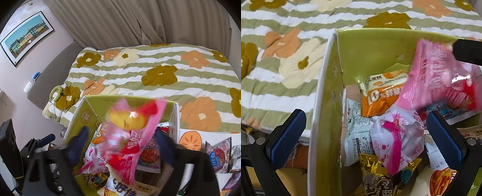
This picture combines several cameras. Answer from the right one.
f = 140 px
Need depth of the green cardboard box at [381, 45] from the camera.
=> Roughly 23.2 centimetres.
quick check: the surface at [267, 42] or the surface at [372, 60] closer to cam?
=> The surface at [372, 60] is nearer the lens.
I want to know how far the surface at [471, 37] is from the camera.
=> The depth is 64.9 centimetres.
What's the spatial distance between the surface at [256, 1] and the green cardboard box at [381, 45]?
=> It comes to 103.5 centimetres.
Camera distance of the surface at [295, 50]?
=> Approximately 62.1 centimetres.
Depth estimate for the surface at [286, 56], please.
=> About 60.6 centimetres.
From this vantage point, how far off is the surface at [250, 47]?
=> 56.1 centimetres, roughly.
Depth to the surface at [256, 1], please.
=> The depth is 61.9 centimetres.
